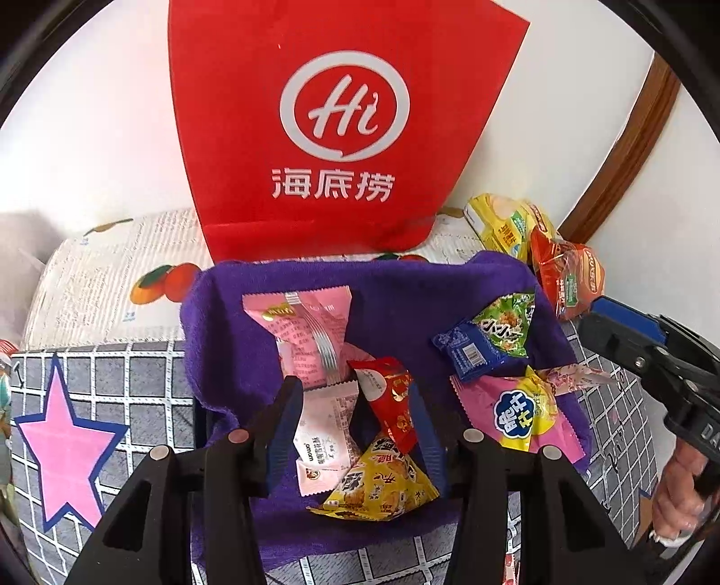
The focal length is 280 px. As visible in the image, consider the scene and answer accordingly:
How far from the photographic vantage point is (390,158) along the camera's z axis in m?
0.183

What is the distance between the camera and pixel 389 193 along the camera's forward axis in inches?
8.41

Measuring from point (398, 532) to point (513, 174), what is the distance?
487 mm

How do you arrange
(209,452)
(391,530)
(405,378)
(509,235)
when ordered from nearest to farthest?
(209,452) < (391,530) < (405,378) < (509,235)

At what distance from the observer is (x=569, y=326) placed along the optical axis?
297 millimetres

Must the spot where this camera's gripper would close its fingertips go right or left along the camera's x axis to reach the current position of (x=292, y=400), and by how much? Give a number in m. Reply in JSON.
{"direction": "left", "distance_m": 0.024}

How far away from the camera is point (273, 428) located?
0.268ft

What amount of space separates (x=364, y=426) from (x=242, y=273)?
15.2 centimetres

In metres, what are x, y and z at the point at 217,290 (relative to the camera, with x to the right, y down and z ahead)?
(-0.109, -0.017, 0.200)

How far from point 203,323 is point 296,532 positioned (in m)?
0.156

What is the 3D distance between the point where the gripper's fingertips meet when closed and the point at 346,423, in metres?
0.053

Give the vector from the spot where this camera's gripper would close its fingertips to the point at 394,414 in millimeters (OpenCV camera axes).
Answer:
(26, 32, 41)

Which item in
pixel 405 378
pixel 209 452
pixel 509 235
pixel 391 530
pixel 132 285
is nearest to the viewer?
pixel 209 452

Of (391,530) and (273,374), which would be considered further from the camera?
(273,374)

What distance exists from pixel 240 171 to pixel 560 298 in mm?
356

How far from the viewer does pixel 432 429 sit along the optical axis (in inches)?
3.18

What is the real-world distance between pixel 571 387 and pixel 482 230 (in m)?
0.242

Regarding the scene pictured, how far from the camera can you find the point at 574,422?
193 millimetres

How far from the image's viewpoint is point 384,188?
0.208 metres

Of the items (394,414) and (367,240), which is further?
(367,240)

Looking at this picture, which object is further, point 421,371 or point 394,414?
point 421,371

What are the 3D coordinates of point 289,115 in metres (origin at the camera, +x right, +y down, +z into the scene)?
(-0.042, -0.125, 0.140)

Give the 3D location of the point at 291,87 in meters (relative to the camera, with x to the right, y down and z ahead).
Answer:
(-0.038, -0.135, 0.122)

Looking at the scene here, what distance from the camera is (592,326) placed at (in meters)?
0.098

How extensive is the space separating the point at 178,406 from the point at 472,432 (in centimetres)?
20.0

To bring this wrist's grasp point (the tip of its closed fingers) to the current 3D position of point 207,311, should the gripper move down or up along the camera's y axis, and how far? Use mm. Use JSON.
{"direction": "up", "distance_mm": 35}

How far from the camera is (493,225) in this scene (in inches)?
12.57
